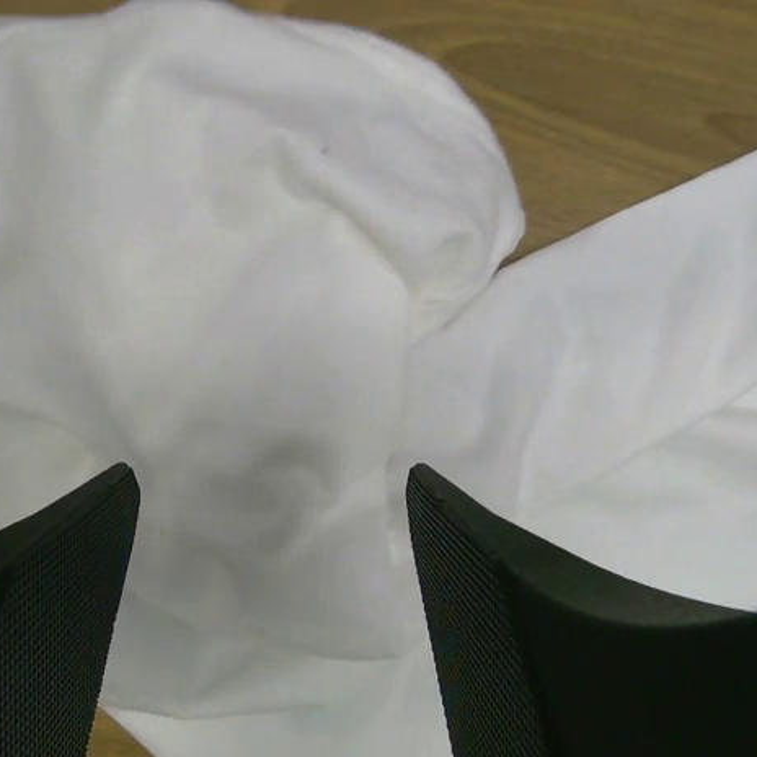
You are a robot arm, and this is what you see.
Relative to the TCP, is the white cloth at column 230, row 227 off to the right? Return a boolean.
False
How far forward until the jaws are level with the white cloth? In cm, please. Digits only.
9.1
